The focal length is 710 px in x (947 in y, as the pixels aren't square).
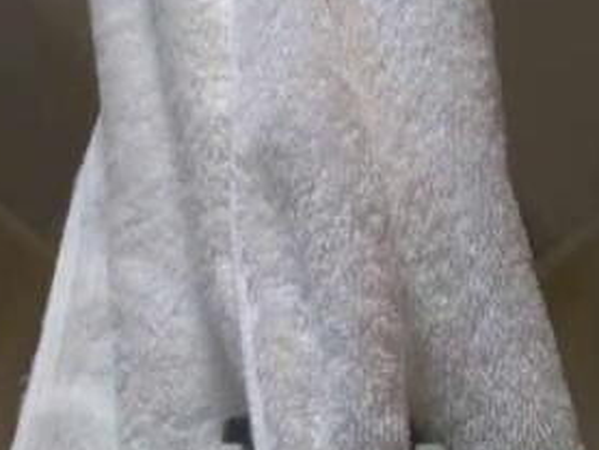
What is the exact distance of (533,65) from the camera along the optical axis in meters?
0.933

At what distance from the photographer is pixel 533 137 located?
0.991 meters

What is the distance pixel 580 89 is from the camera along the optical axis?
974 millimetres

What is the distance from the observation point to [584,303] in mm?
1053

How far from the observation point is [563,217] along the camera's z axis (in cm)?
106.3

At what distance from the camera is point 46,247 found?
3.599 ft

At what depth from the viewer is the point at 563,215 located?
1.060 meters
